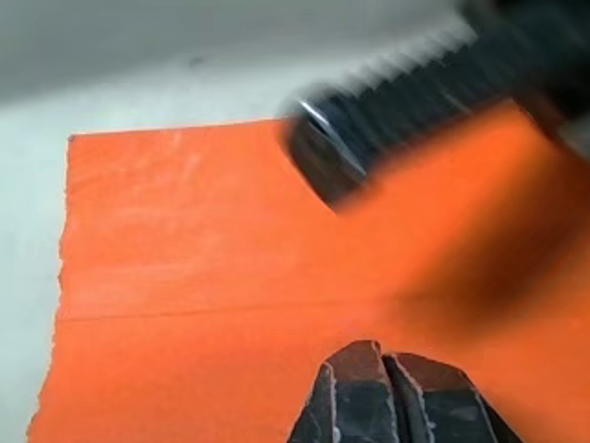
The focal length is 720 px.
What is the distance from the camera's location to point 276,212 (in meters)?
0.127

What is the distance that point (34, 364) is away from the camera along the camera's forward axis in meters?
0.118

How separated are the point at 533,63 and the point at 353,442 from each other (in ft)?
0.177

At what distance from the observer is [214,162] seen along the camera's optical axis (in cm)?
13.7

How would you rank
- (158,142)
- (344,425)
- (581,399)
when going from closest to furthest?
1. (344,425)
2. (581,399)
3. (158,142)

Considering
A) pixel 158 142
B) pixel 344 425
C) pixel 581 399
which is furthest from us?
pixel 158 142

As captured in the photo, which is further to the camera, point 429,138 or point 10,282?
point 10,282

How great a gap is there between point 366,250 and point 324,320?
0.048ft

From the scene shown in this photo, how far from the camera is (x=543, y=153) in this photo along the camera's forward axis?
0.123m

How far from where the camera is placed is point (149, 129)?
0.483 feet

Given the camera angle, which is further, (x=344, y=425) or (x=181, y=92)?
(x=181, y=92)

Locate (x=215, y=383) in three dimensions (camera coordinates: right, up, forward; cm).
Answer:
(-1.2, -2.5, 11.0)

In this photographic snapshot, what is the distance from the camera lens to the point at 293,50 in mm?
154

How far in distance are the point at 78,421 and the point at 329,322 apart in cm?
4.1

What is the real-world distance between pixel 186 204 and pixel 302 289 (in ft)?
0.093

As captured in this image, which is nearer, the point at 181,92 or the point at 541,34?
the point at 541,34

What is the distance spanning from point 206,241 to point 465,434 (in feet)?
0.222

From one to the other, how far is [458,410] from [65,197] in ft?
0.305

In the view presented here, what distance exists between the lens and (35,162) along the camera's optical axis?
0.148m

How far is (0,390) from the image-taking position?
11.6cm

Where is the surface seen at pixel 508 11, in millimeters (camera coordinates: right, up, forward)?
(28, 28, 96)

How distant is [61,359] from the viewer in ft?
0.386

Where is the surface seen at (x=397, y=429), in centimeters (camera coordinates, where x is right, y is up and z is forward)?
(1.0, -2.1, 7.1)
